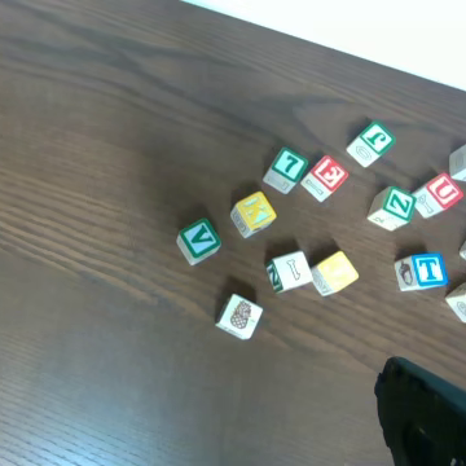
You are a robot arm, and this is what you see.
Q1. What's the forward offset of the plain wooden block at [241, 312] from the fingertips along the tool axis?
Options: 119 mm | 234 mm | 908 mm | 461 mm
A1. 234 mm

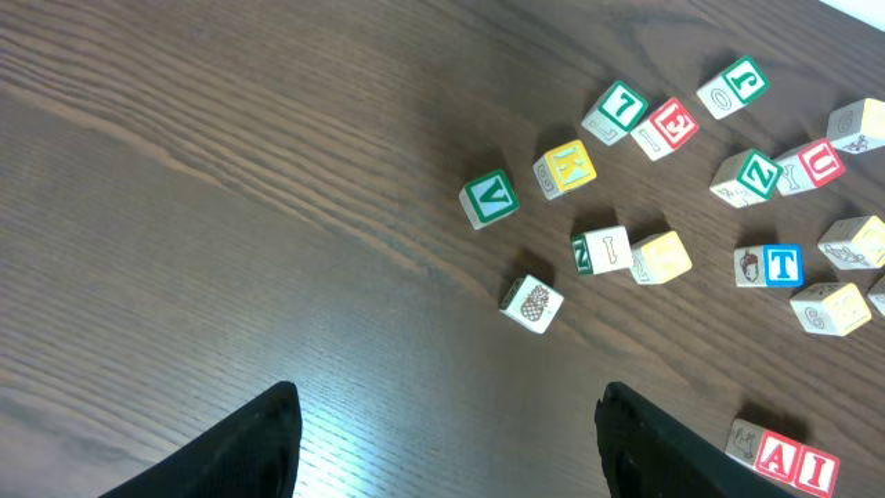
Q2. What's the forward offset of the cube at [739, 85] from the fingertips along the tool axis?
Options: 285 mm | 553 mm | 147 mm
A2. 285 mm

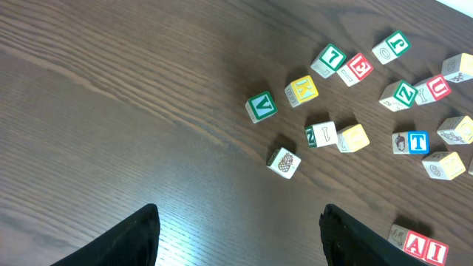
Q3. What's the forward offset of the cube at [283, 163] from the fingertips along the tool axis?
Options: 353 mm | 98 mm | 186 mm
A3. 186 mm

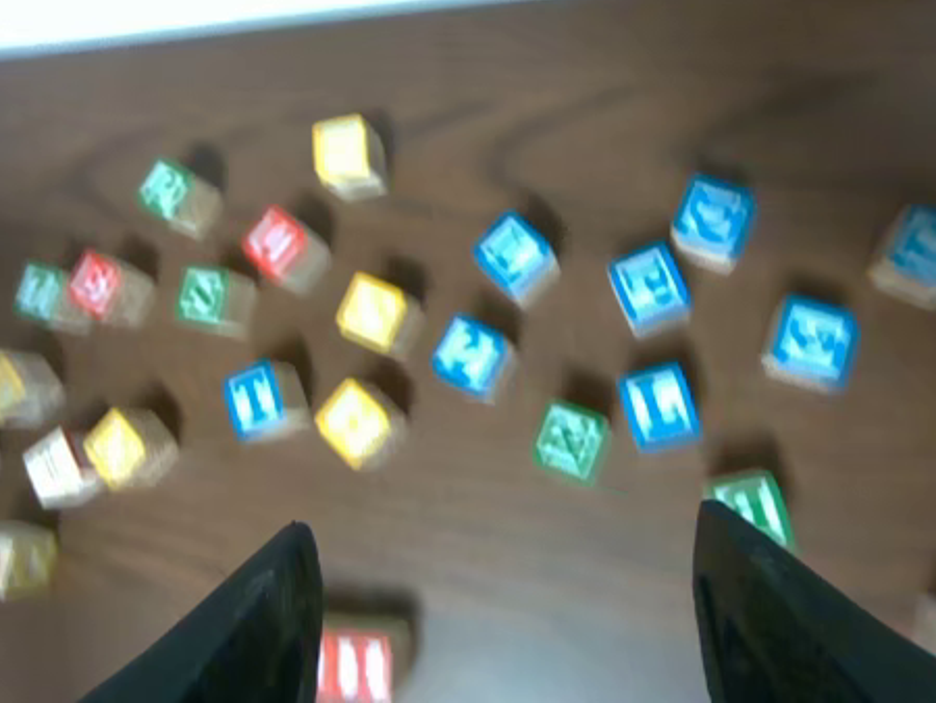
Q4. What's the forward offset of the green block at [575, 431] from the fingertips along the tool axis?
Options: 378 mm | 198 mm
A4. 198 mm

